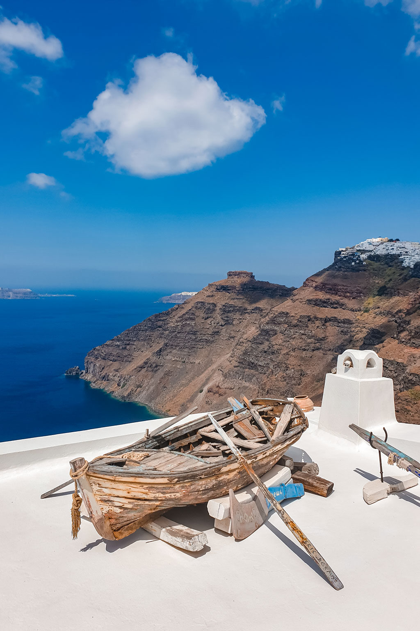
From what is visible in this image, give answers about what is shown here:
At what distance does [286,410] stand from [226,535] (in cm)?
235

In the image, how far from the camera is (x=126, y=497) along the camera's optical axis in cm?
377

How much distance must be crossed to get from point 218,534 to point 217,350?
58.6 metres

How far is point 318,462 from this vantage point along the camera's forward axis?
248 inches

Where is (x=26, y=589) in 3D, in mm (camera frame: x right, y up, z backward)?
(-1702, -2533, -3406)

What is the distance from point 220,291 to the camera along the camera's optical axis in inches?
2908

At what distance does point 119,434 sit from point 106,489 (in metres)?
3.10

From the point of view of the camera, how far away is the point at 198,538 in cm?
372

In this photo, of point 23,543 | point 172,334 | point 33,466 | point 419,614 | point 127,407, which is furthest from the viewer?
point 172,334

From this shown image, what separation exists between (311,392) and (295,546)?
42.2 meters

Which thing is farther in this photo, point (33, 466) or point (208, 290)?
point (208, 290)

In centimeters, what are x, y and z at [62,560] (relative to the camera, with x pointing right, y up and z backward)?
(-152, -253, -380)

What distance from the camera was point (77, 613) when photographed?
3115mm

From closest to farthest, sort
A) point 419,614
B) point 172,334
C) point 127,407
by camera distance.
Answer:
point 419,614, point 127,407, point 172,334

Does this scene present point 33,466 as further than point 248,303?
No

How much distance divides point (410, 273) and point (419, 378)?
59.7 feet

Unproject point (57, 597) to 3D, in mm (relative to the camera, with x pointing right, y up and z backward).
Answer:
(-1365, -2522, -3297)

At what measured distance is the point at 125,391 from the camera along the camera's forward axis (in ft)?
205

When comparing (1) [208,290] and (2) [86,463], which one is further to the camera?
(1) [208,290]

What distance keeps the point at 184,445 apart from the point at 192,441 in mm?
123

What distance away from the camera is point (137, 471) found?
3.73 meters

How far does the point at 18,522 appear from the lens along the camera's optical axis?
444 cm

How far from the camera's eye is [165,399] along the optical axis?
57188mm
